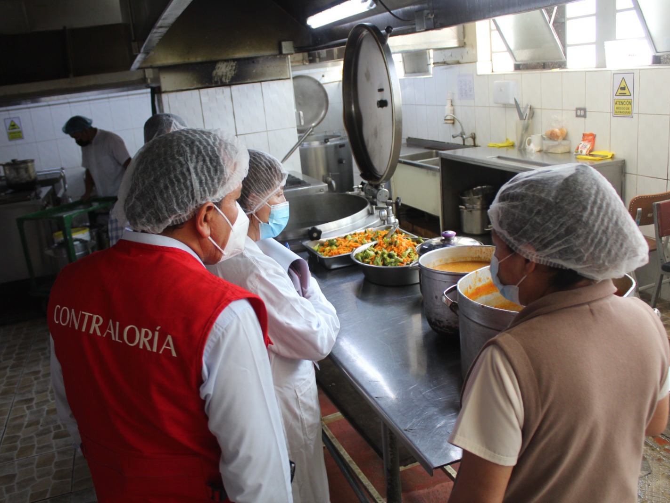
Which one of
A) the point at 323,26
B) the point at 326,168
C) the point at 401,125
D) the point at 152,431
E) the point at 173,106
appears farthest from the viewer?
the point at 326,168

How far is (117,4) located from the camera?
6.10 m

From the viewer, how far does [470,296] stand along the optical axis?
162 centimetres

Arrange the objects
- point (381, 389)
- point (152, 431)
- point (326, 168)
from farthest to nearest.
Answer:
point (326, 168), point (381, 389), point (152, 431)

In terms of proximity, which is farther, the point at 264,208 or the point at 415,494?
the point at 415,494

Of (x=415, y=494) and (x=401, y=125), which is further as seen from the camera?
(x=415, y=494)

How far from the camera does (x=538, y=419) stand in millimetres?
913

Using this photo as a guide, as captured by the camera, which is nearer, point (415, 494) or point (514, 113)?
point (415, 494)

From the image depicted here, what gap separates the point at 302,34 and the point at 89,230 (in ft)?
9.22

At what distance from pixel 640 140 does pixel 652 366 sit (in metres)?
3.69

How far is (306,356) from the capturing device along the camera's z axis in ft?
5.63

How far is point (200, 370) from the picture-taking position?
1056mm

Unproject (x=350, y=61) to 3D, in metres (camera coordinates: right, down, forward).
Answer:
(0.06, -0.82, 2.35)

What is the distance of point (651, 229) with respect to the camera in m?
4.10

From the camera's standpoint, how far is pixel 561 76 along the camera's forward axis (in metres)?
4.64

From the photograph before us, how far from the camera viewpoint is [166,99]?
393 cm

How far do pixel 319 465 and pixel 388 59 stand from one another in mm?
1423

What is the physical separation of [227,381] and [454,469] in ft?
6.07

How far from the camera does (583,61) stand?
4.59m

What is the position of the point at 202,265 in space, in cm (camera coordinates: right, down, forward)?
(-29, 3, 121)

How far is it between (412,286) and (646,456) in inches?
55.4

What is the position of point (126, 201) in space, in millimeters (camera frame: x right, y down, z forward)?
(-455, -109, 1197)

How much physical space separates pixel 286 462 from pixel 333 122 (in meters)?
7.13
